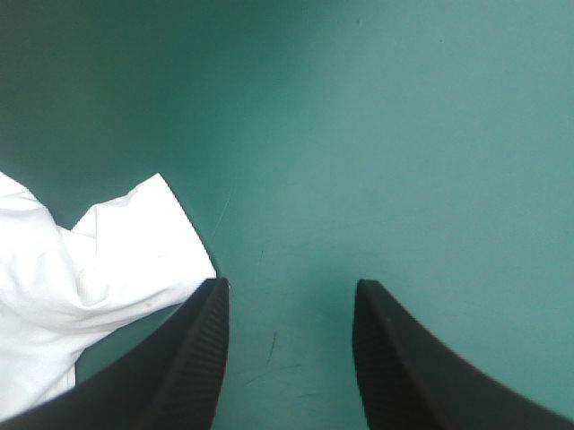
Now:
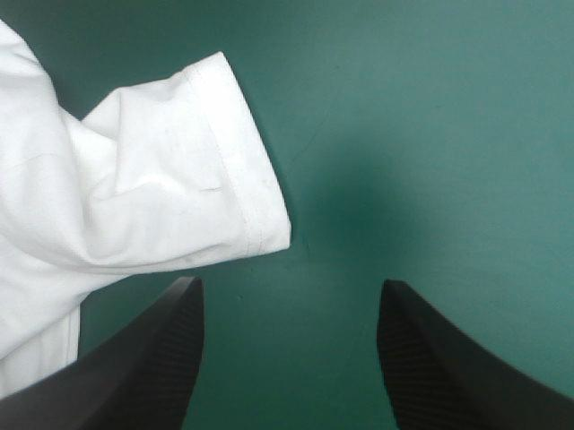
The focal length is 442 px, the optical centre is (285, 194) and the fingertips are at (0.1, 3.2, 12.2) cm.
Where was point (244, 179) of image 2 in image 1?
[180, 247]
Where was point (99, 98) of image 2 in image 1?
[81, 213]
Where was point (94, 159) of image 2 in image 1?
[81, 251]
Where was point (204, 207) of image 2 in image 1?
[155, 267]
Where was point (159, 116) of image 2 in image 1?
[122, 218]
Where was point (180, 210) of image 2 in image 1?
[139, 271]
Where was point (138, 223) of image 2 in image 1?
[112, 282]
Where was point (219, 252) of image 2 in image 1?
[168, 295]
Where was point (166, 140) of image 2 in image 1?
[127, 232]
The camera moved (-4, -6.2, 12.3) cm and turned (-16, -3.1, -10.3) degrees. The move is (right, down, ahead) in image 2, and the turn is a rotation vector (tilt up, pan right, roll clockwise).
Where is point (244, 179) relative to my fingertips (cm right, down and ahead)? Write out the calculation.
Same point in image 1: (180, 247)
Lens distortion: small
Corrected for the turn = (180, 247) rotated by (16, 3.1, 10.3) degrees = (207, 106)
Shift in y = 106 - 179 = -73 px
Pixels from centre = 106 - 194 = -88 px
Depth = (focal length * move down - pixels from centre * move ahead) / shift = (442 * (-6.2) - (-88) * 12.3) / (-73) = (-2740.4 - (-1082.4)) / (-73) = -1658 / (-73) = 22.7 cm
Right of the camera = (x - centre x) * depth / focal length = (244 - 285) * 22.7 / 442 = -2.1 cm
Down from the camera = (y - centre y) * depth / focal length = (179 - 194) * 22.7 / 442 = -0.8 cm
Offset = (right, down, depth) - fingertips = (-2.1, -0.8, 22.7) - (0.1, 3.2, 12.2) = (-2.2, -4.0, 10.5) cm
Is that point where the fingertips would close? no
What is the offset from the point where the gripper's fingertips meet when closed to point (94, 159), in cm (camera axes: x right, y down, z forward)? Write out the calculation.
Same point in image 1: (81, 251)
Lens distortion: small
Corrected for the turn = (81, 251) rotated by (16, 3.1, 10.3) degrees = (111, 92)
Shift in y = 92 - 159 = -67 px
Pixels from centre = 92 - 194 = -102 px
Depth = (focal length * move down - pixels from centre * move ahead) / shift = (442 * (-6.2) - (-102) * 12.3) / (-67) = (-2740.4 - (-1254.6)) / (-67) = -1485.8 / (-67) = 22.2 cm
Right of the camera = (x - centre x) * depth / focal length = (94 - 285) * 22.2 / 442 = -9.6 cm
Down from the camera = (y - centre y) * depth / focal length = (159 - 194) * 22.2 / 442 = -1.8 cm
Offset = (right, down, depth) - fingertips = (-9.6, -1.8, 22.2) - (0.1, 3.2, 12.2) = (-9.7, -5.0, 10.0) cm
Is that point where the fingertips would close? no
